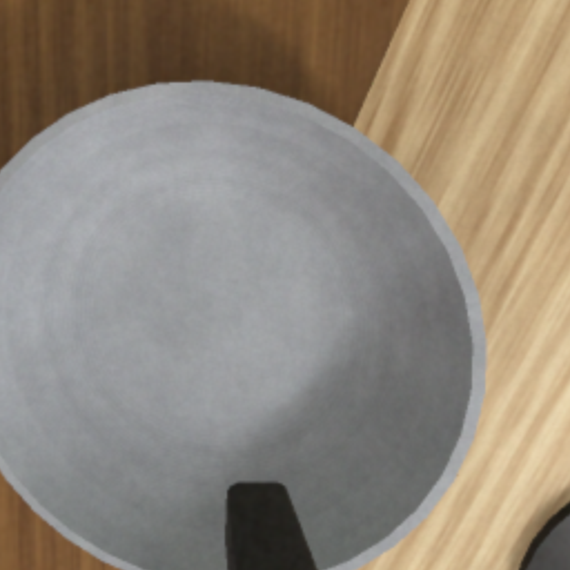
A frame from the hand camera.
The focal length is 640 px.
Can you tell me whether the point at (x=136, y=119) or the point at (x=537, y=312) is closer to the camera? the point at (x=136, y=119)
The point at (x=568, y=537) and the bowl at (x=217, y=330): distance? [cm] 11 centimeters
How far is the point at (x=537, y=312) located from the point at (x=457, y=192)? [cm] 4 centimeters
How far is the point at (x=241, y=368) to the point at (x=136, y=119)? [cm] 8 centimeters
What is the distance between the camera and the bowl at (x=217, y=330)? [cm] 19 centimeters
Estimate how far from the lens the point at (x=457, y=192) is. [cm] 18 centimeters
